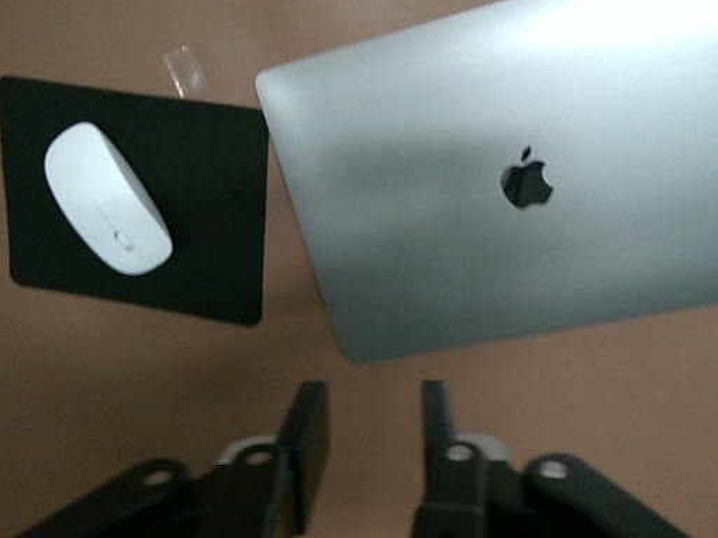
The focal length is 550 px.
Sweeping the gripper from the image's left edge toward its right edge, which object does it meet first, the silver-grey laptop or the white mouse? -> the white mouse
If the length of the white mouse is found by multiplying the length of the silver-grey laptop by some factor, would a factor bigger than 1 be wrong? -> yes
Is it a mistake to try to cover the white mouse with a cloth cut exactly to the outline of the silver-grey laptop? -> no
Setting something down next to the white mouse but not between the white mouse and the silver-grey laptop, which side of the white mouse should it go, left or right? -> left
